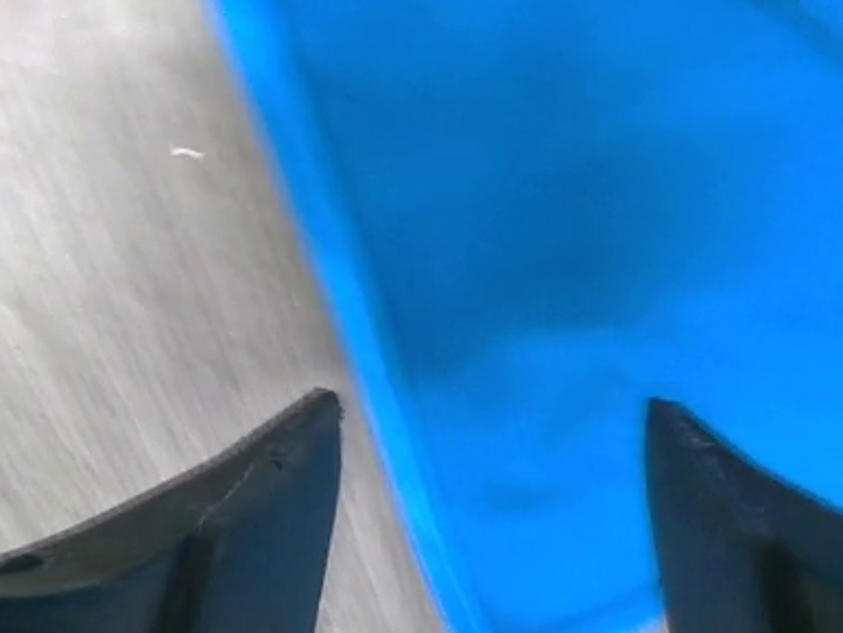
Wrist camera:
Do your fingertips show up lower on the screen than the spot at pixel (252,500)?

No.

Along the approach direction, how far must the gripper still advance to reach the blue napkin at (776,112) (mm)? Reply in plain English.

The axial distance from the jaws to the blue napkin at (776,112) is 57 millimetres.

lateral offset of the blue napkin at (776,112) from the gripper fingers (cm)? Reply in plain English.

Seen from the wrist camera, the blue napkin at (776,112) is offset from the fingertips by 6 centimetres to the right.

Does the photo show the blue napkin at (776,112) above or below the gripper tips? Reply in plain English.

In the photo, the blue napkin at (776,112) is above the gripper tips.

